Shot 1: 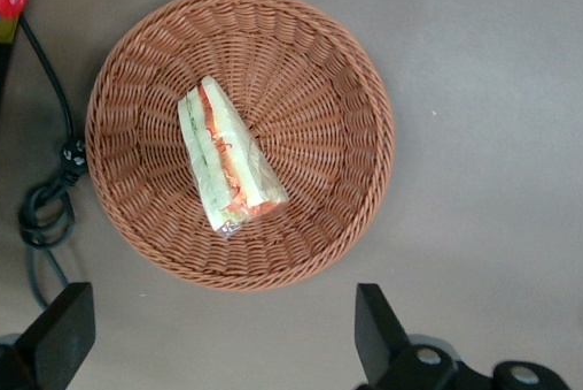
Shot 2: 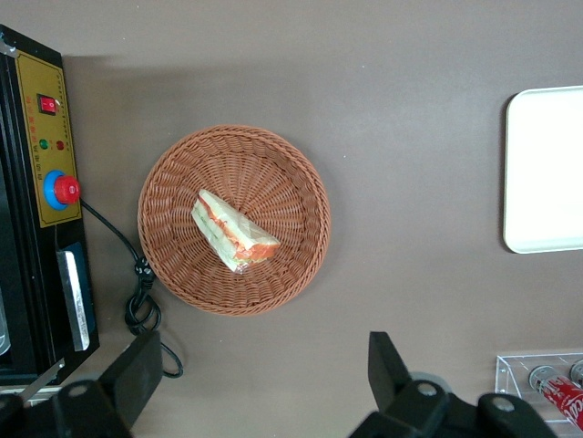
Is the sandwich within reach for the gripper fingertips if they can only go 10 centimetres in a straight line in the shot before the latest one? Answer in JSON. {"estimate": false}
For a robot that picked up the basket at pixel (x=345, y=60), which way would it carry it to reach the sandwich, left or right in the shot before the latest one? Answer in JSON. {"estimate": "left"}
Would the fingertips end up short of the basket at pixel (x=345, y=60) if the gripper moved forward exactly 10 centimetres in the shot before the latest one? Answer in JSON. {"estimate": true}
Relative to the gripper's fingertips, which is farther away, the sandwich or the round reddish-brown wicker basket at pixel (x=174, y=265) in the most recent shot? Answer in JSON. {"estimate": "round reddish-brown wicker basket"}
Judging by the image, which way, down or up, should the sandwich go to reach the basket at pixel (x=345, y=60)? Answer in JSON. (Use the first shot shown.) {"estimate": "up"}
